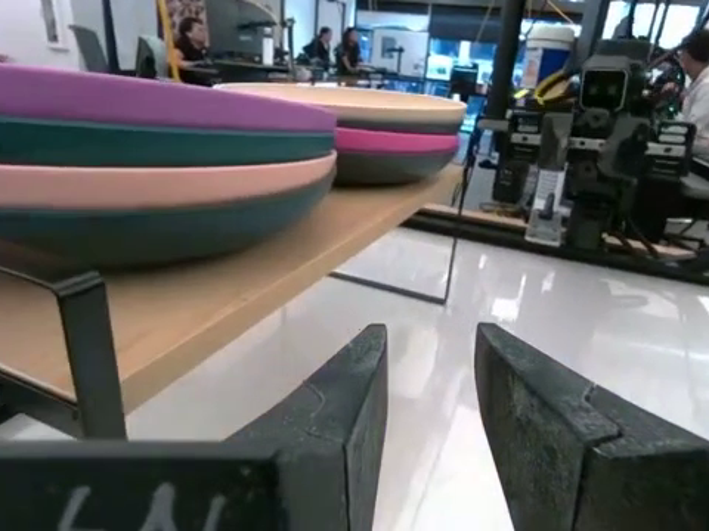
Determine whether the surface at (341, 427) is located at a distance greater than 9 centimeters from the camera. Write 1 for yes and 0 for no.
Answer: 0
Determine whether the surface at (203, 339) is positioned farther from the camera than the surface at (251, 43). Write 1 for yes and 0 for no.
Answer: 0
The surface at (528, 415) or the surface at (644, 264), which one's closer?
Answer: The surface at (528, 415)
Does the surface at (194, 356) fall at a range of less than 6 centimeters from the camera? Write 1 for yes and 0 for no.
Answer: 0
